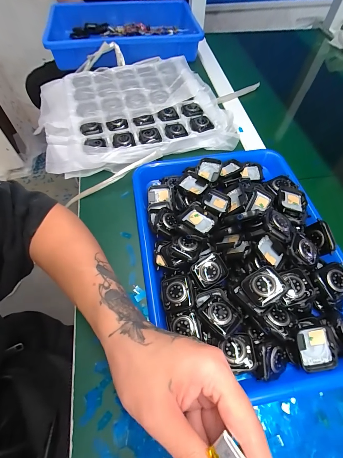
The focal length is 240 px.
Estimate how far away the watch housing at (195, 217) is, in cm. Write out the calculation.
Edges: (184, 211), (211, 230)
Real span: about 4.3 cm
Span in pixels = sqrt((211 - 184)^2 + (230 - 211)^2) = 33 px
Depth = focal length * real span / span in pixels = 240 * 4.3 / 33 = 31.3 cm
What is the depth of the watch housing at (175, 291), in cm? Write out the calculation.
Edges: (178, 275), (178, 312)
Real span: about 4.3 cm
Span in pixels = 312 - 275 = 37 px
Depth = focal length * real span / span in pixels = 240 * 4.3 / 37 = 27.9 cm
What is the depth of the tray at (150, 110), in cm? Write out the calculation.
Edges: (46, 153), (233, 118)
Real span: about 39.1 cm
Span in pixels = sqrt((233 - 46)^2 + (153 - 118)^2) = 190 px
Depth = focal length * real span / span in pixels = 240 * 39.1 / 190 = 49.4 cm
